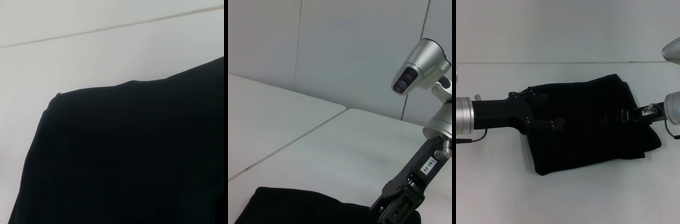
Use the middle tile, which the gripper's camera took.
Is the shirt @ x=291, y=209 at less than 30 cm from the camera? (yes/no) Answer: No.
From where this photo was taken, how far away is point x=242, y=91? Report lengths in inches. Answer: 34.7 in.
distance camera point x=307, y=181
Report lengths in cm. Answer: 47.8 cm.
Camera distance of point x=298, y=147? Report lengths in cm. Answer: 59.1 cm.
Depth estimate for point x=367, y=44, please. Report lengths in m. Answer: 0.858 m.
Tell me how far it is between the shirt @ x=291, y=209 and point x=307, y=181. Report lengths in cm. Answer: 8.7 cm.
